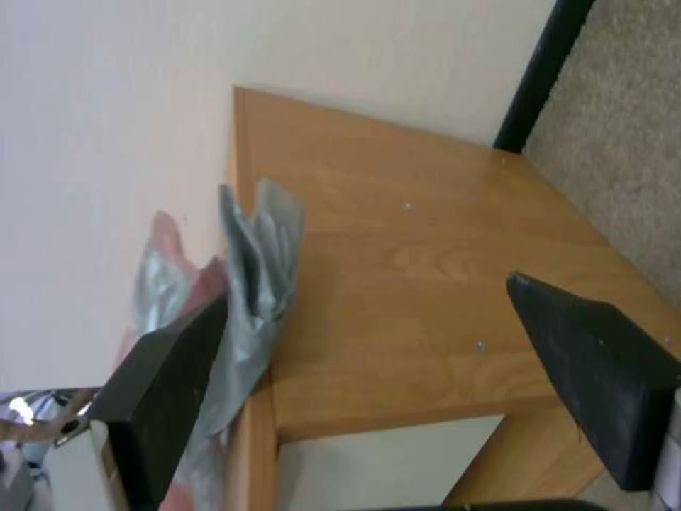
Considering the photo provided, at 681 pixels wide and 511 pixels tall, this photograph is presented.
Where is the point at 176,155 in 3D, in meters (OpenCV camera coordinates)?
(-0.207, -0.094, 0.431)

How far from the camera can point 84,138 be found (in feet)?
1.284

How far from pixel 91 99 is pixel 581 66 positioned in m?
0.612

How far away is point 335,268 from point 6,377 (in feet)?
1.874

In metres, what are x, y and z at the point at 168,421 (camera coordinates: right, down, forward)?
(-0.042, 0.030, 0.083)

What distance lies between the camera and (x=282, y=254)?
0.176 meters

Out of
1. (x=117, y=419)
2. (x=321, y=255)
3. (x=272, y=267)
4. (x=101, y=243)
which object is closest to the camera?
(x=117, y=419)

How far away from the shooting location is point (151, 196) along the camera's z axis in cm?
44.7

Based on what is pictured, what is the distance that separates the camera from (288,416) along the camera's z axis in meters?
0.171

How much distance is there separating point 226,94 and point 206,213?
13.0 centimetres

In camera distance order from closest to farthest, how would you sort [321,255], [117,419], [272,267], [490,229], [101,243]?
[117,419] < [272,267] < [321,255] < [490,229] < [101,243]

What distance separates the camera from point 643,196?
1.293 ft

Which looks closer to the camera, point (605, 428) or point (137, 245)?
point (605, 428)

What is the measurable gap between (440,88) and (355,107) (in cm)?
13.3

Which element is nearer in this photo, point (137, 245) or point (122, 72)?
point (122, 72)

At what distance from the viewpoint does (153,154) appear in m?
0.423

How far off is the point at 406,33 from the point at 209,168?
0.291 m

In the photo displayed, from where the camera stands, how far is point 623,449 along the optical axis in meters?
0.075

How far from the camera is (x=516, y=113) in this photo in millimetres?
529

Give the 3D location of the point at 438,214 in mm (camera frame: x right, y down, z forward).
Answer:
(99, -31, 352)

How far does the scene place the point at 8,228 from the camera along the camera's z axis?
0.411 m

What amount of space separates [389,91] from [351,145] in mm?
125

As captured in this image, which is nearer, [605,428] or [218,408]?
[605,428]
